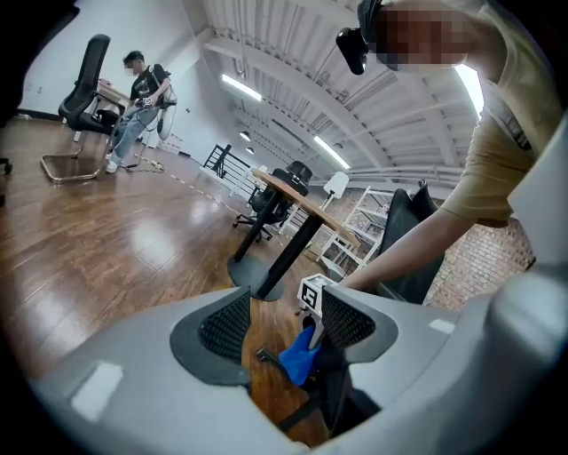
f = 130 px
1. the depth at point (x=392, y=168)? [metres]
approximately 2.30 m
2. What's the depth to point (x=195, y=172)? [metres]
approximately 3.13 m
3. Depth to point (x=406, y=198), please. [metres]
approximately 0.43 m
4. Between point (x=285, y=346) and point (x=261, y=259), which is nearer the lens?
point (x=285, y=346)
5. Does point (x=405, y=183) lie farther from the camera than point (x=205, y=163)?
no
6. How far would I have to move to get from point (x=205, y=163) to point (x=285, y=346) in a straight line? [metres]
approximately 5.25 m
